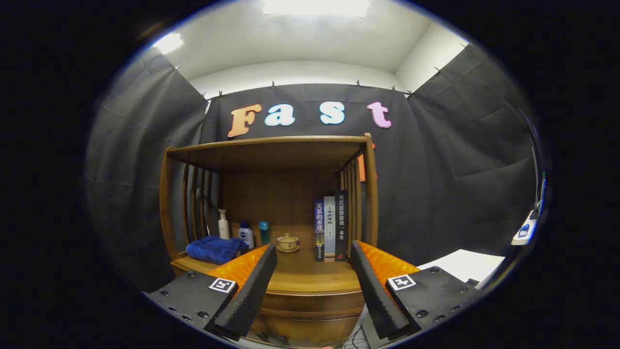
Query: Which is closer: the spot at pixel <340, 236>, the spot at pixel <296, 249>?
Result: spot at pixel <340, 236>
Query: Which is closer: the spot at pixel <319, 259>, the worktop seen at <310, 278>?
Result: worktop seen at <310, 278>
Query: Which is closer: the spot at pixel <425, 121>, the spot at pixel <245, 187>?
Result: spot at pixel <245, 187>
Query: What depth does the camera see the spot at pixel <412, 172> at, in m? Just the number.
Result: 1.020
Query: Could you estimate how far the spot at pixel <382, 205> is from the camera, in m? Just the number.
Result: 0.993
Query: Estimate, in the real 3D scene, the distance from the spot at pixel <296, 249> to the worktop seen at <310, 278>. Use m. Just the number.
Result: 0.238
